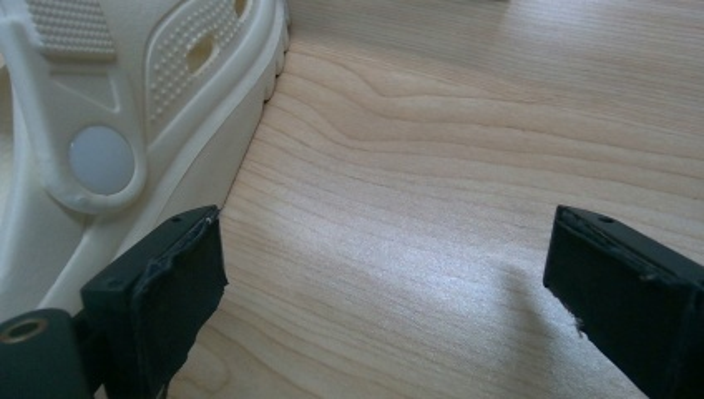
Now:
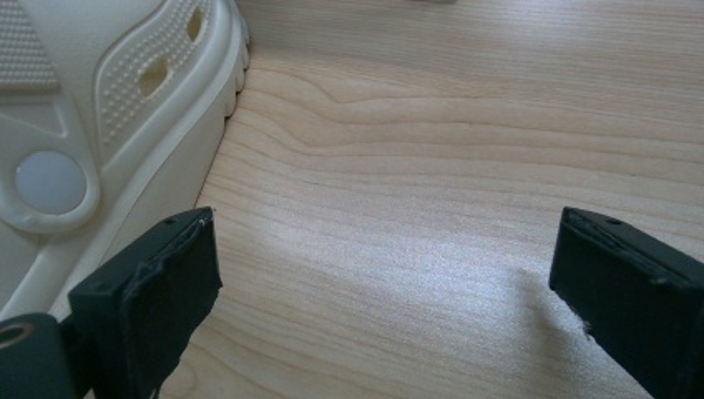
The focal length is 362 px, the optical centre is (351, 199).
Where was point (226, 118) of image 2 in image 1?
[265, 102]
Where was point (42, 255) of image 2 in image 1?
[87, 236]
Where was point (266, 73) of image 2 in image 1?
[307, 58]
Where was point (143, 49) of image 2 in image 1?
[194, 22]
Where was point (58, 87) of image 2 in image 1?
[115, 58]
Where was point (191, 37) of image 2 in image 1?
[238, 14]
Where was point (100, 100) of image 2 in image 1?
[150, 74]
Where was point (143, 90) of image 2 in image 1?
[190, 67]
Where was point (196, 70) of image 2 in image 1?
[241, 49]
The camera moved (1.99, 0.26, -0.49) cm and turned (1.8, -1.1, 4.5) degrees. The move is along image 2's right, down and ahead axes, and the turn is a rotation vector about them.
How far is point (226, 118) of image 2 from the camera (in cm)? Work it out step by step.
Match in image 1: (265, 102)
Lens distortion: small
With the camera's turn undone = (265, 102) rotated by (-1.8, 1.1, -4.5) degrees = (266, 121)
Parallax in x = 266 - 226 = 40 px
Pixels from centre = 266 - 351 = -85 px
Depth = (focal length * move right - pixels from centre * move ahead) / parallax = (362 * 1.99 - (-85) * (-0.49)) / 40 = (720.38 - 41.65) / 40 = 678.73 / 40 = 17.0 cm
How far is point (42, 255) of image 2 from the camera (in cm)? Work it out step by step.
Match in image 1: (87, 236)
Lens distortion: small
With the camera's turn undone = (87, 236) rotated by (-1.8, 1.1, -4.5) degrees = (100, 267)
Parallax in x = 100 - 42 = 58 px
Pixels from centre = 100 - 351 = -251 px
Depth = (focal length * move right - pixels from centre * move ahead) / parallax = (362 * 1.99 - (-251) * (-0.49)) / 58 = (720.38 - 122.99) / 58 = 597.39 / 58 = 10.3 cm
